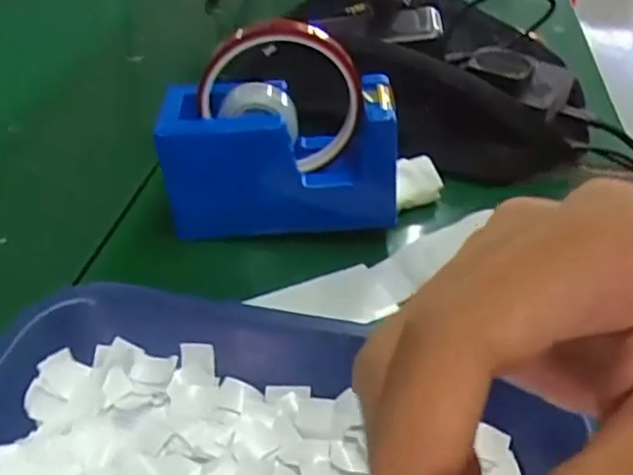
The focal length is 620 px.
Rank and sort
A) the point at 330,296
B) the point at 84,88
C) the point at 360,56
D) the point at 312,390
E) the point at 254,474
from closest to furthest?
the point at 254,474 → the point at 312,390 → the point at 330,296 → the point at 360,56 → the point at 84,88

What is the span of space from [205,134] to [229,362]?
121 millimetres

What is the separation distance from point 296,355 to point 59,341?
107 millimetres

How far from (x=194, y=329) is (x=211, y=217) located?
3.74 inches

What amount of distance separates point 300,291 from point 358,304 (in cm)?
3.3

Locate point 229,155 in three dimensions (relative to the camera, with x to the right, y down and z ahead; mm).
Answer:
(-47, -44, 335)

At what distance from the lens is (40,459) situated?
0.793ft

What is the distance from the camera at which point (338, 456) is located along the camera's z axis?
254 millimetres

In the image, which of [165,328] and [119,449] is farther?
[165,328]

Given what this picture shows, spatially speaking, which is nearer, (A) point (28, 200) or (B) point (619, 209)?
(B) point (619, 209)

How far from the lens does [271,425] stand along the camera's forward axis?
26.4cm

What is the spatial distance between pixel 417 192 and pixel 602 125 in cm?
16.1

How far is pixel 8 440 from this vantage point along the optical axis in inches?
9.57

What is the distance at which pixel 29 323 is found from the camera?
0.27m

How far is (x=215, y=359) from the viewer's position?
281 millimetres

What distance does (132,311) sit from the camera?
28.6 cm

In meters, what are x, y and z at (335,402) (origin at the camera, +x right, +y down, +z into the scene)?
(0.009, 0.073, 0.274)

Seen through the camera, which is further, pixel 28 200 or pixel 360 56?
pixel 28 200

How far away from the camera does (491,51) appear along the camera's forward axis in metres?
0.46

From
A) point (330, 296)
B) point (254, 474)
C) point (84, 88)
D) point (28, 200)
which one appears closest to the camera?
point (254, 474)

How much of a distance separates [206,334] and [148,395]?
0.04 meters

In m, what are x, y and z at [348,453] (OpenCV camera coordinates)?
(0.013, 0.089, 0.255)

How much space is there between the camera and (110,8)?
2.366 feet
